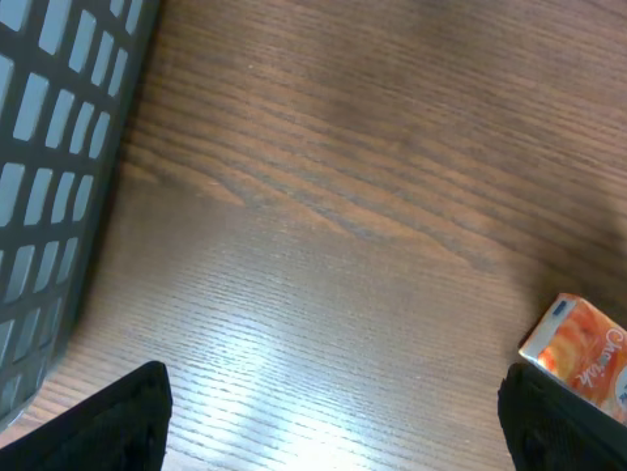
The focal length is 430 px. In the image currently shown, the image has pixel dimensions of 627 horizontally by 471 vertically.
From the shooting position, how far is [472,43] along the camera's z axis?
0.936ft

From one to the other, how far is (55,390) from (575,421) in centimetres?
33.3

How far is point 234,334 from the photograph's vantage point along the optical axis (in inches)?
11.65

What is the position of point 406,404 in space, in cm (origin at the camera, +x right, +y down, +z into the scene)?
(6.6, 11.9, 29.4)

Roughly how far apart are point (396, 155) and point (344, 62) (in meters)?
0.07

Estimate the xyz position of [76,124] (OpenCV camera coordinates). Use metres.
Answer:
(-0.117, -0.055, 0.214)

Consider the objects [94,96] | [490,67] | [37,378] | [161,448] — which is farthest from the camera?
[490,67]

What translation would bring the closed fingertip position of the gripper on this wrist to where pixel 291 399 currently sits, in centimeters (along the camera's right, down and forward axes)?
(-1.8, 8.0, 20.1)

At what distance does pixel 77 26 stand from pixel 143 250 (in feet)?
0.48

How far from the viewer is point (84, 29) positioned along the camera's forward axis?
0.648 ft

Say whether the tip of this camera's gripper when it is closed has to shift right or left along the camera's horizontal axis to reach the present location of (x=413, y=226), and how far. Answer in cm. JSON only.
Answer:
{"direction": "right", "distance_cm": 6.6}

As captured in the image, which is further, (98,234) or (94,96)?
(98,234)

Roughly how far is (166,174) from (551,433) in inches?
10.80

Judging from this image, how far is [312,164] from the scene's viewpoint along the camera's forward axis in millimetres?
291

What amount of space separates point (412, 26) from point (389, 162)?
0.09 meters

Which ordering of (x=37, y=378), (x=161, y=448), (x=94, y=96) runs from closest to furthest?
(x=161, y=448) < (x=94, y=96) < (x=37, y=378)

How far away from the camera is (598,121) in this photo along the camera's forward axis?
0.28 metres

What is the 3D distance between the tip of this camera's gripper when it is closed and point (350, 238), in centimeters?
20.0

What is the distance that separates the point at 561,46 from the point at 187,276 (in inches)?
11.91

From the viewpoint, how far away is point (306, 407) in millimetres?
296

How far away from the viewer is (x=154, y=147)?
293mm

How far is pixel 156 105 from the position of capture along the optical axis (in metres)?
0.29

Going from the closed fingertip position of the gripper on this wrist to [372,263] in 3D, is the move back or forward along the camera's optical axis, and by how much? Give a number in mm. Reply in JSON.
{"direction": "forward", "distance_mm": 196}

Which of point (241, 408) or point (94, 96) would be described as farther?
point (241, 408)

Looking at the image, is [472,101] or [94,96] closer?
[94,96]

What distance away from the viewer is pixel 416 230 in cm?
29.0

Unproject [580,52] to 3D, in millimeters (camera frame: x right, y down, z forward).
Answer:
(185, -126, 283)
